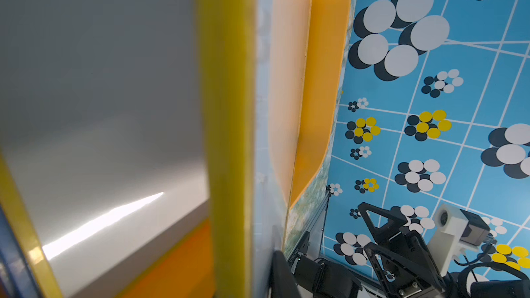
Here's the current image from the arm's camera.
**how do i move the hand so it points straight at the blue strip, left/right and up/down
Measure in centimetres.**
10.3 cm to the left, 1.0 cm down

**If I'm looking through this camera, how far away is the blue strip in centimetres?**
9.7 cm

